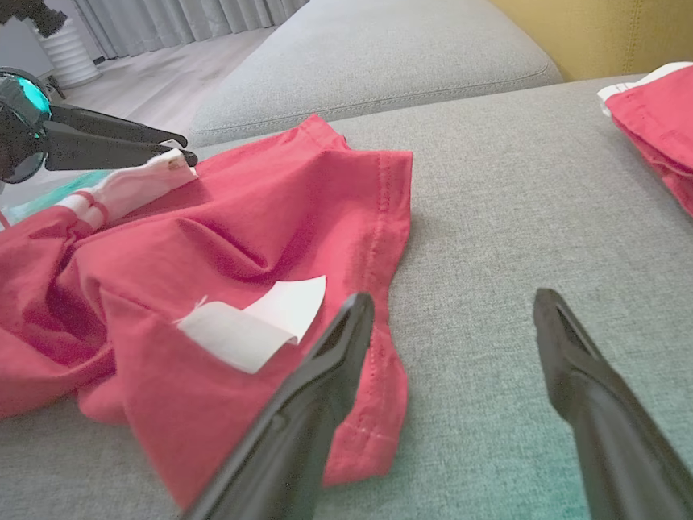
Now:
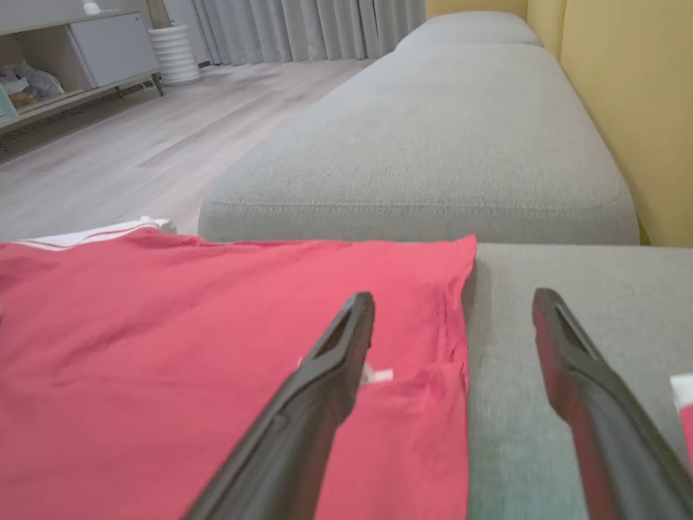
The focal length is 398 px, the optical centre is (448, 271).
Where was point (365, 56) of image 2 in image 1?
[271, 23]
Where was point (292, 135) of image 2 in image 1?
[252, 69]
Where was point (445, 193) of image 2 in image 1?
[407, 83]
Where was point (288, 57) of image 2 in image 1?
[189, 37]
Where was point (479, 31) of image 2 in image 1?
out of view
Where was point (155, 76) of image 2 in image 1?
[51, 80]
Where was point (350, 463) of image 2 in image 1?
[414, 176]
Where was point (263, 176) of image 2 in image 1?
[241, 101]
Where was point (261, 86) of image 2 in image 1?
[170, 70]
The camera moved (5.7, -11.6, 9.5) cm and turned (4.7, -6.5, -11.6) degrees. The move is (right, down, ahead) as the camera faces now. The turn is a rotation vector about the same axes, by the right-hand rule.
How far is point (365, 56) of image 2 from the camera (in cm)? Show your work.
Same point in image 1: (271, 23)
Lens distortion: small
Without the rotation = (271, 23) rotated by (-4.7, 6.5, 11.6) degrees = (374, 50)
Disparity in x = 374 - 365 = 9 px, too small to triangulate
Depth ≈ 326.2 cm
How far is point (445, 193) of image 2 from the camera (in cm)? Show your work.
Same point in image 1: (407, 83)
Lens distortion: small
Without the rotation = (407, 83) rotated by (-4.7, 6.5, 11.6) degrees = (487, 122)
Disparity in y = 122 - 193 = -71 px
Pixels from centre = 122 - 271 = -149 px
Depth = (focal length · move down - pixels from centre · move ahead) / disparity = (398 · (-11.6) - (-149) · 9.5) / (-71) = (-4616.8 - (-1415.5)) / (-71) = -3201.3 / (-71) = 45.1 cm
